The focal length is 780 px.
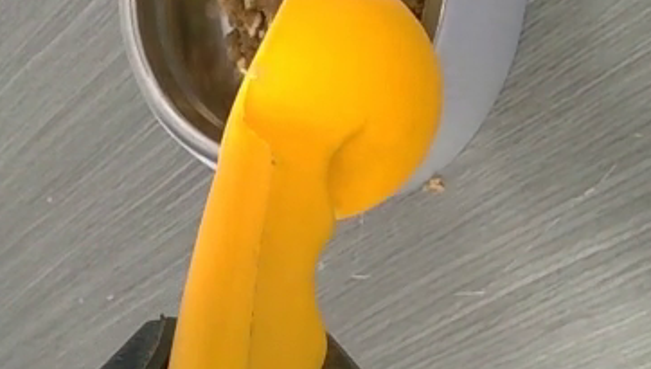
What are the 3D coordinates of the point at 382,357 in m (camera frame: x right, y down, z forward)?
(0.024, 0.075, 0.336)

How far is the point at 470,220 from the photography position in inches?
12.41

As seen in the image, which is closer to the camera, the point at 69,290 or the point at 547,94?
the point at 547,94

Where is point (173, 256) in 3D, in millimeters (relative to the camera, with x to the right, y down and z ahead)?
(-76, 36, 379)

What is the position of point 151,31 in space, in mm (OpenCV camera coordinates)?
(-71, -62, 317)

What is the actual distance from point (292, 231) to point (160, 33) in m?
0.21

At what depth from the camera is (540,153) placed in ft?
0.99

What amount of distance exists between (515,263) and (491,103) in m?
0.06

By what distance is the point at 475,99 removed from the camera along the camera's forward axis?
0.29 metres

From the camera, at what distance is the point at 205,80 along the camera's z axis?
319 mm

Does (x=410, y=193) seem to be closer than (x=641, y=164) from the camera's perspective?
No

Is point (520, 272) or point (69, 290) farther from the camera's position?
point (69, 290)

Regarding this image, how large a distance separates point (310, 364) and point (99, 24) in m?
0.31

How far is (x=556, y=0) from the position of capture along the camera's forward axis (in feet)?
0.97

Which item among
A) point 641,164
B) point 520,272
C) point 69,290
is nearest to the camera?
point 641,164

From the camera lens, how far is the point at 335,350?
12.7 centimetres

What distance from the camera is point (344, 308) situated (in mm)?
341

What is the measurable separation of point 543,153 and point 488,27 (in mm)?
53

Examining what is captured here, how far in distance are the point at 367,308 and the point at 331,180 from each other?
0.624 ft

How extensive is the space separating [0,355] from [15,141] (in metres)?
0.13

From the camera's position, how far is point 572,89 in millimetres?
296

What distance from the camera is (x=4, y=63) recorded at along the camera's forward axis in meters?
0.42

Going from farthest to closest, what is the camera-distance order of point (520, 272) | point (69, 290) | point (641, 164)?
point (69, 290) > point (520, 272) > point (641, 164)
